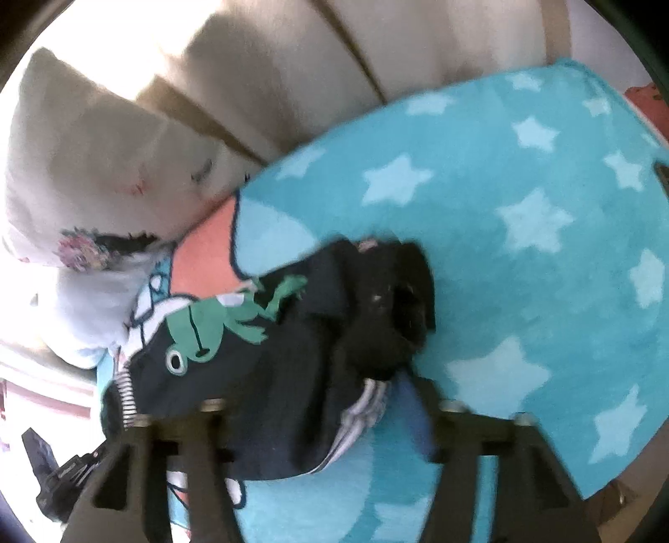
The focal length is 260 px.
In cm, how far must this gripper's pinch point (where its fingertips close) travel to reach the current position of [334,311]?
2.5

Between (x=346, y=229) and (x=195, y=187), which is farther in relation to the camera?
(x=195, y=187)

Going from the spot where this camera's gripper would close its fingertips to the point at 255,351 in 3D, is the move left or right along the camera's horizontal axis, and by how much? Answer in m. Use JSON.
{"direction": "left", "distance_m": 0.060}

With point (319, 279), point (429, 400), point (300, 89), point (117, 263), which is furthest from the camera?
point (117, 263)

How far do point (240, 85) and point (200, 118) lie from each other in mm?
54

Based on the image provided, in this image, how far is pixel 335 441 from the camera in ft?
0.369

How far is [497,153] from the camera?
161 millimetres

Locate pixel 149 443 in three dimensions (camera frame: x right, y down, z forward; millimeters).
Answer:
(-56, 48, 53)

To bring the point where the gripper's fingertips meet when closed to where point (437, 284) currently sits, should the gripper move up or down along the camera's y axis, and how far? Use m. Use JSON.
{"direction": "up", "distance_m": 0.039}

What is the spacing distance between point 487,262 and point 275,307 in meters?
0.148

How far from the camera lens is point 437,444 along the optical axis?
6.1 centimetres

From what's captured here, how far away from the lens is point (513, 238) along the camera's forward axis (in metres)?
0.140

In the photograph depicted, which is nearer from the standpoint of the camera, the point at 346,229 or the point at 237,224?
the point at 346,229

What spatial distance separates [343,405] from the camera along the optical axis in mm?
110

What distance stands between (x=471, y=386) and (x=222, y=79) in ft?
1.092

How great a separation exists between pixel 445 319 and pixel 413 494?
117mm

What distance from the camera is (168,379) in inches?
8.59

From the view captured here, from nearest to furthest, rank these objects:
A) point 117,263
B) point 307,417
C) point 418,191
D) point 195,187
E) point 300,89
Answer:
point 307,417 < point 418,191 < point 300,89 < point 195,187 < point 117,263

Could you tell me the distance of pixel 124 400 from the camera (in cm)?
23.6

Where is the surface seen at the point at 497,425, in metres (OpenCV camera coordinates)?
(0.055, 0.045, 0.062)

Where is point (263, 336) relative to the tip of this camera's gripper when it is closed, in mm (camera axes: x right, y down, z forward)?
(-53, 0, 60)

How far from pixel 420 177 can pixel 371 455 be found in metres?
0.209

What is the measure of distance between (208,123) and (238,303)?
20.2 centimetres

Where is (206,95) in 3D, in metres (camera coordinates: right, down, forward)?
(-0.126, -0.197, 0.183)

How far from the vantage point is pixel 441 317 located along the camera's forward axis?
0.149 m

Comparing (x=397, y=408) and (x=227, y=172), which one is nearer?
(x=397, y=408)

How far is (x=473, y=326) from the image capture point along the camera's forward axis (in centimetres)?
13.8
